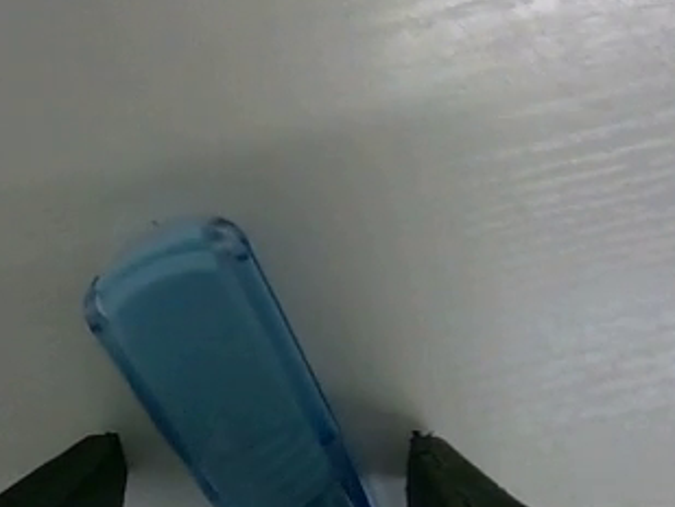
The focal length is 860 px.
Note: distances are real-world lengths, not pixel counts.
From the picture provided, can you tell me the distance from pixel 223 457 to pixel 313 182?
45mm

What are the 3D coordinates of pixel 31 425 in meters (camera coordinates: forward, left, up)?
(0.143, 0.053, -0.029)

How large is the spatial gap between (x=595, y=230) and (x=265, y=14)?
60 millimetres

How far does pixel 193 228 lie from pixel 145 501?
54 millimetres

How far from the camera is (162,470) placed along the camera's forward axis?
14.7 centimetres

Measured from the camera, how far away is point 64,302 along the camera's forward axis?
5.36 inches

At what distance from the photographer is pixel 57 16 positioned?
4.83 inches

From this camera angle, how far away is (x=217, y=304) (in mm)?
124

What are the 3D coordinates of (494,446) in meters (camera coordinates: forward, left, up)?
(0.148, -0.027, -0.034)

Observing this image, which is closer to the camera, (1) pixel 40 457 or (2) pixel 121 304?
(2) pixel 121 304

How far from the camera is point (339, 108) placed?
0.422 ft

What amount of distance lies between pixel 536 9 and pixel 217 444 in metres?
0.079

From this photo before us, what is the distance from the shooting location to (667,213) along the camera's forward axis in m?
0.136

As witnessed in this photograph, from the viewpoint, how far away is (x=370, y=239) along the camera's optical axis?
0.135 meters

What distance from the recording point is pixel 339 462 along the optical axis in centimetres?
13.7

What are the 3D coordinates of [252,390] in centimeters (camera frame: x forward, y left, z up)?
(12.8, 1.3, -2.1)

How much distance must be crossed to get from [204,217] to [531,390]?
0.203 feet

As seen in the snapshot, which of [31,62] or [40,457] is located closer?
[31,62]

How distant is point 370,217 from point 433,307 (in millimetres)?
18

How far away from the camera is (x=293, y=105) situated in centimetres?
12.8
